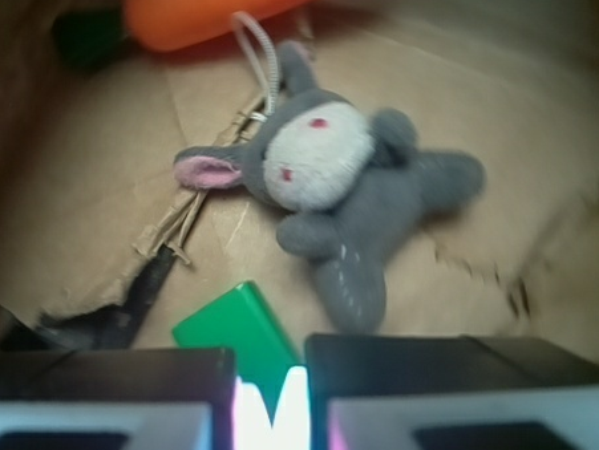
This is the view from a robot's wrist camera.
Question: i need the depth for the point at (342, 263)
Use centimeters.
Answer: 12.3 centimeters

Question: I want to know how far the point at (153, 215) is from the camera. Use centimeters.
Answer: 15.3 centimeters

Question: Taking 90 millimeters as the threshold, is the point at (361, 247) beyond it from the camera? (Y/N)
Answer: Y

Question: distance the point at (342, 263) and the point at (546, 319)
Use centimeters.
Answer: 7.1 centimeters

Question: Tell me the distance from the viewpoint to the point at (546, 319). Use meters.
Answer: 0.142 meters

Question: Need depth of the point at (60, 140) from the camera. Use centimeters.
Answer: 16.4 centimeters

